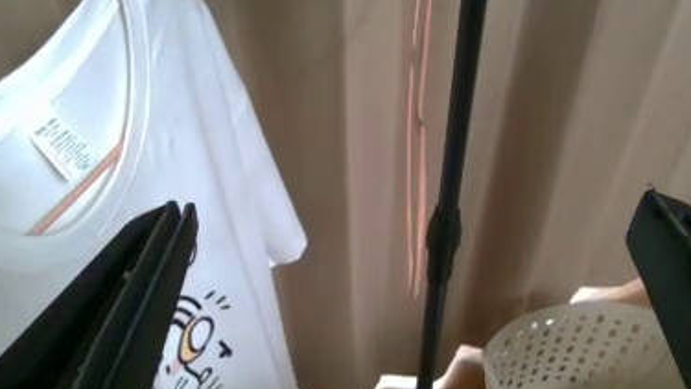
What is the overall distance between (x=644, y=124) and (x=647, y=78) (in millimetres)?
115

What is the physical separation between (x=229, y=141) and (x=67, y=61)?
0.202m

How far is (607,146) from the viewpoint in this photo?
1086 mm

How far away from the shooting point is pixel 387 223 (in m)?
1.023

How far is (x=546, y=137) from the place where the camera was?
100.0 centimetres

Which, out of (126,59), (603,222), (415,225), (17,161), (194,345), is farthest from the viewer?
(603,222)

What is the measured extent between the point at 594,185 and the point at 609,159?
0.197ft

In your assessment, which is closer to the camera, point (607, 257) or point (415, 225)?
point (415, 225)

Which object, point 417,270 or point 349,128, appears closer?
point 349,128

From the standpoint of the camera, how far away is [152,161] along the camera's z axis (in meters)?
0.496

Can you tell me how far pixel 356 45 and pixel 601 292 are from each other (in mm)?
1071

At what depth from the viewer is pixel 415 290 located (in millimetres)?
1162

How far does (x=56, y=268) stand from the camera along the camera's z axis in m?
0.409

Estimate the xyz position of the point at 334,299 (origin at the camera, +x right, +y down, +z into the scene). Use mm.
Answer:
(-17, 177, 1007)

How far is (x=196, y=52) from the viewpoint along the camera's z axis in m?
0.522

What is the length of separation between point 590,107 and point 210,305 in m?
0.703

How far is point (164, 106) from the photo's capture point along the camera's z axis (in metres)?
0.499

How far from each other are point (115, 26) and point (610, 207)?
3.527 ft

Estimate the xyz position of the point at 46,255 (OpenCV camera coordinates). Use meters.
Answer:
(-0.196, 0.040, 0.402)

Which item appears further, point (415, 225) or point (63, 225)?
point (415, 225)

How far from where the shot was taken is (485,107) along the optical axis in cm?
90.0

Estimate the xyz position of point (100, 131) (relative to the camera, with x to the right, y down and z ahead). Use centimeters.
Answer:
(-17.4, -4.4, 44.0)

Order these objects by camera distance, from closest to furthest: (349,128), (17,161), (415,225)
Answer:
(17,161) → (349,128) → (415,225)
